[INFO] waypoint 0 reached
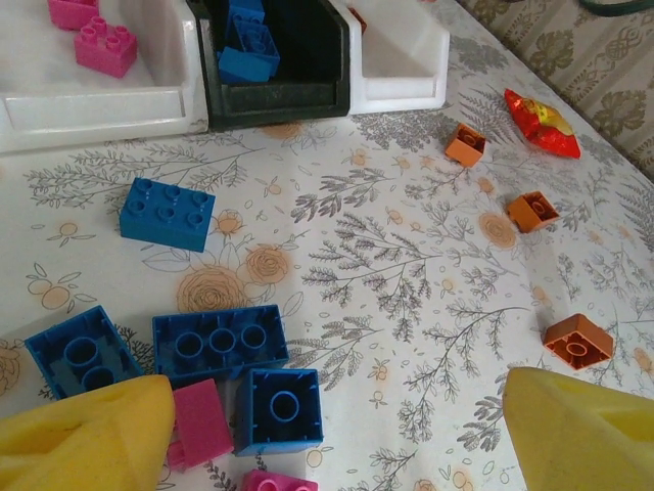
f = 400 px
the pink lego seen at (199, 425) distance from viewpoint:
0.166m
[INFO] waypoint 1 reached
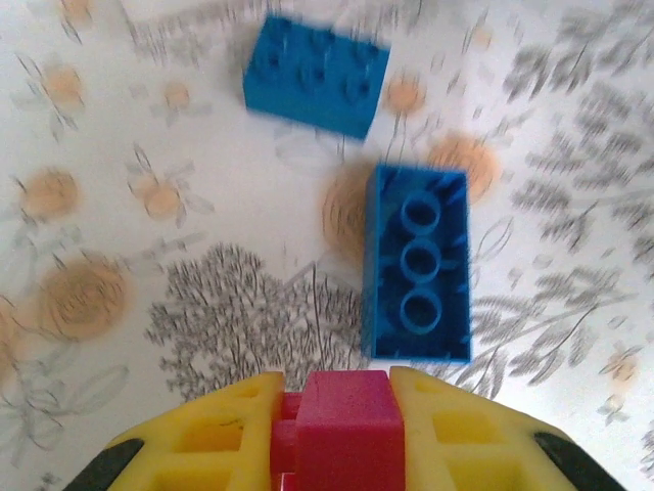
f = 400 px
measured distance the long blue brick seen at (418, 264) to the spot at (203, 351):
0.078m
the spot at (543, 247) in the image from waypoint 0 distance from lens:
0.373m
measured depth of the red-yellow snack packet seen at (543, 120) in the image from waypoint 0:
0.469m
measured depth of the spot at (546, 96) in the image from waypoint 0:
0.578m
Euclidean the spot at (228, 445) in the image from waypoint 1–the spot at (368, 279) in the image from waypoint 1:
0.073m
